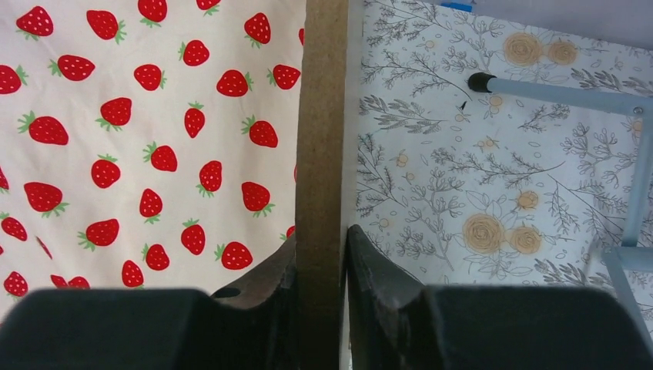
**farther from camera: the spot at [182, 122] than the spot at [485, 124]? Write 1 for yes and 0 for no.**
0

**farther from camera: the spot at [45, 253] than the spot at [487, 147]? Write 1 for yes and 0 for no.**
0

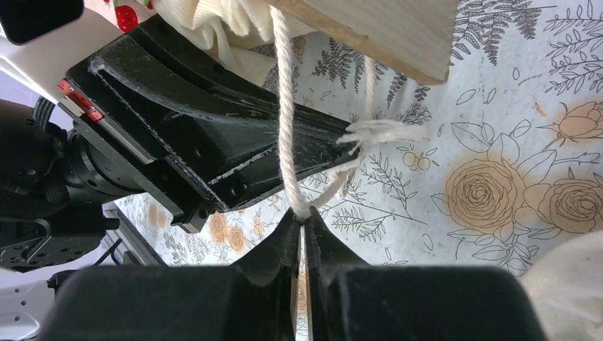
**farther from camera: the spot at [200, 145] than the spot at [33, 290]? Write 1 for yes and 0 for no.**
0

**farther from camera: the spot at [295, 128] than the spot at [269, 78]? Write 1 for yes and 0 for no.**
0

